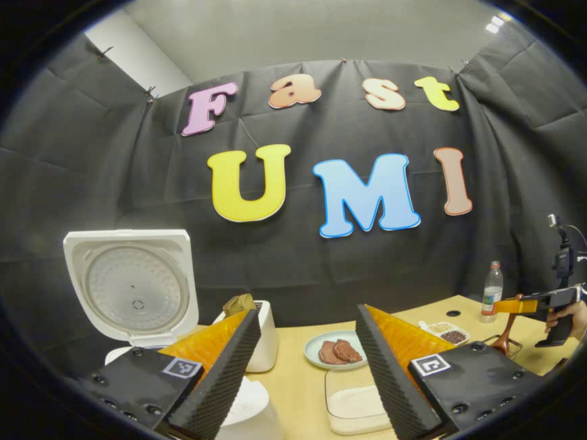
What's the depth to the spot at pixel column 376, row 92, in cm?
80.8 centimetres
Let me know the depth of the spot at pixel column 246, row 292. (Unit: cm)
78.0 centimetres
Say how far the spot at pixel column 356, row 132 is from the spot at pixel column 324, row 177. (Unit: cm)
27.0 centimetres
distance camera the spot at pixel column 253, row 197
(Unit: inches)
32.5 inches
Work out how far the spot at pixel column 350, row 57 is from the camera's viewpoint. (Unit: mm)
1667 millimetres
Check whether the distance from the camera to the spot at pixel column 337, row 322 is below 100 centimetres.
Yes
